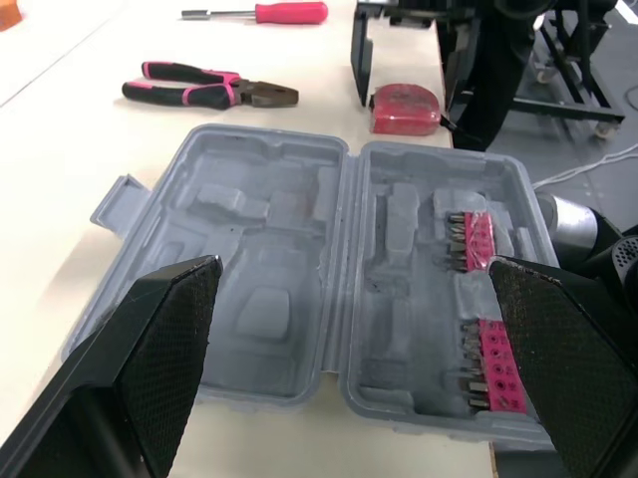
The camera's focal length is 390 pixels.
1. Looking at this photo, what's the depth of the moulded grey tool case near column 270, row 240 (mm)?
240 millimeters.
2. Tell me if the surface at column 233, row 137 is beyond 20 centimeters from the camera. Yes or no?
Yes.
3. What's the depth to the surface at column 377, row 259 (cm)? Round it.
23 centimeters.
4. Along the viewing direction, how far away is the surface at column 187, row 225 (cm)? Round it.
24 centimeters.
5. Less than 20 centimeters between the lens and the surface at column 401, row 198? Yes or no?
No.
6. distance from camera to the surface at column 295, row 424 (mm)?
175 millimeters.
